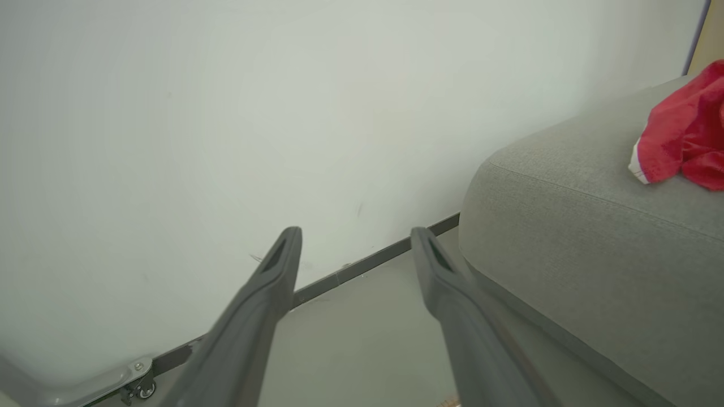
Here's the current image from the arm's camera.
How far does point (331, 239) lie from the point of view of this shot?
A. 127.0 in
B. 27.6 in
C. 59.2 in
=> B
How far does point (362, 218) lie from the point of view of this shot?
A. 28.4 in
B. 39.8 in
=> A
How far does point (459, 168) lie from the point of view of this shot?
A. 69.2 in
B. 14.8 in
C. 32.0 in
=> C
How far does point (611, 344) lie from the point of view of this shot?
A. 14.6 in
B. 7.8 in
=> A
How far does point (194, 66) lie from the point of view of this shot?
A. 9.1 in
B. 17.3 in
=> B
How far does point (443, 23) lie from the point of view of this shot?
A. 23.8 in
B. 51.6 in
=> A
